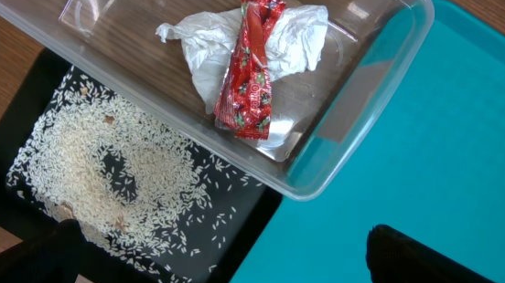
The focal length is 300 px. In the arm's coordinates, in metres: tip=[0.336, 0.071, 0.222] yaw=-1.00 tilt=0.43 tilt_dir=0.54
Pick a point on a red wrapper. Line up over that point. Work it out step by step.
Red wrapper: at (242, 104)
Where the gripper would land: (223, 158)
Offset right in the image ≈ 0.017 m
Offset up in the image ≈ 0.053 m
Image right, in the arm's axes = (cos(yaw), sin(yaw)) = (cos(-1.00), sin(-1.00)) = (0.540, -0.841)
Image up, in the arm's axes = (-sin(yaw), cos(yaw)) = (0.841, 0.540)
Move = offset right × image right + offset up × image up = 0.017 × (0.540, -0.841) + 0.053 × (0.841, 0.540) = (0.054, 0.014) m
New position = tip + move = (0.336, 0.071) + (0.054, 0.014) = (0.390, 0.085) m
Distance to move = √(0.054² + 0.014²) = 0.056 m
Lined up before moving (within 0.02 m)? 0.056 ≥ 0.02, so no
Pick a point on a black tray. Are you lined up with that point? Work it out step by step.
Black tray: at (9, 212)
Where the gripper would land: (223, 158)
Offset right in the image ≈ -0.226 m
Offset up in the image ≈ -0.061 m
Image right, in the arm's axes = (cos(yaw), sin(yaw)) = (cos(-1.00), sin(-1.00)) = (0.540, -0.841)
Image up, in the arm's axes = (-sin(yaw), cos(yaw)) = (0.841, 0.540)
Move = offset right × image right + offset up × image up = -0.226 × (0.540, -0.841) + (-0.061) × (0.841, 0.540) = (-0.173, 0.157) m
New position = tip + move = (0.336, 0.071) + (-0.173, 0.157) = (0.163, 0.228) m
Distance to move = √((-0.173)² + 0.157²) = 0.234 m
Lined up (within 0.02 m)? 0.234 ≥ 0.02, so no
